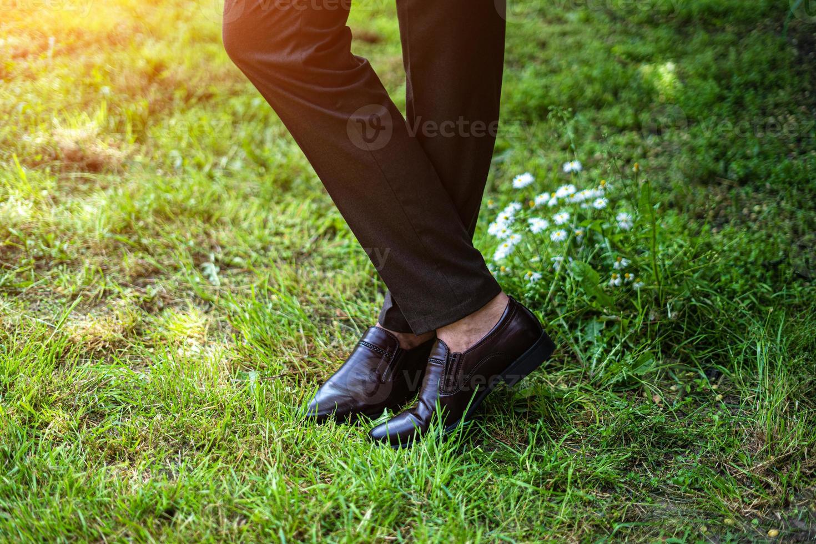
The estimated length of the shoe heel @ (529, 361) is 0.084 meters.
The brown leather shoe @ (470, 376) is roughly 0.092 meters across.
